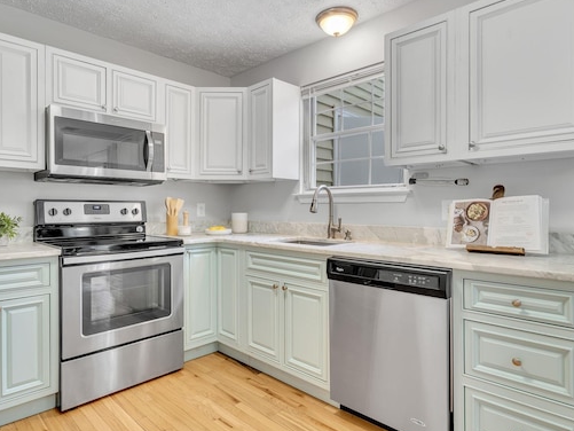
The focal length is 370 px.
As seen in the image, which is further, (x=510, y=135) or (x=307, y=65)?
(x=307, y=65)

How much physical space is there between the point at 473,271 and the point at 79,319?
6.96 feet

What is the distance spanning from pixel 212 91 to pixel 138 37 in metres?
0.72

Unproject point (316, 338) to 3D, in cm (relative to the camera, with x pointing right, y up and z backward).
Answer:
(17, -74, -227)

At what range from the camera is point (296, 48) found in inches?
129

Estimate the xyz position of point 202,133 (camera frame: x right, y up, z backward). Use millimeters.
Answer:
(-748, 721, -3249)

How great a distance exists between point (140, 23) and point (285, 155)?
1.51 meters

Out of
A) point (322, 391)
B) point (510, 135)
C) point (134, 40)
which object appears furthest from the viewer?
point (134, 40)

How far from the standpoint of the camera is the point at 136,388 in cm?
240

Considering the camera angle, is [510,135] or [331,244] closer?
[510,135]

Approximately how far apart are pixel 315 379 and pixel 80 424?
1.32 m

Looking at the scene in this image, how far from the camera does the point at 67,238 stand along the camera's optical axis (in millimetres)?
2646

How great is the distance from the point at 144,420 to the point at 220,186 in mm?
2282

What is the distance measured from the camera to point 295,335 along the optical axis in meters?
2.39

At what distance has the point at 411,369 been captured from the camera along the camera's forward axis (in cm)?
183

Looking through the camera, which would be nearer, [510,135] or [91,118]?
[510,135]

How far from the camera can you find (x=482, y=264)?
163 centimetres

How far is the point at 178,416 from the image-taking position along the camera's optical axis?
209 centimetres

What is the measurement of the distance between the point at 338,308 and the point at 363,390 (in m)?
0.43

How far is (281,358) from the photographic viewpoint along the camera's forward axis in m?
2.47

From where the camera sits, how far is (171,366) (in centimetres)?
261

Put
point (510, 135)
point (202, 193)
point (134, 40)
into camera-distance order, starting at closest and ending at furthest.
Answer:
point (510, 135) → point (134, 40) → point (202, 193)

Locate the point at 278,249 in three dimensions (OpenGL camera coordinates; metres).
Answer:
(-0.06, -0.22, -2.45)
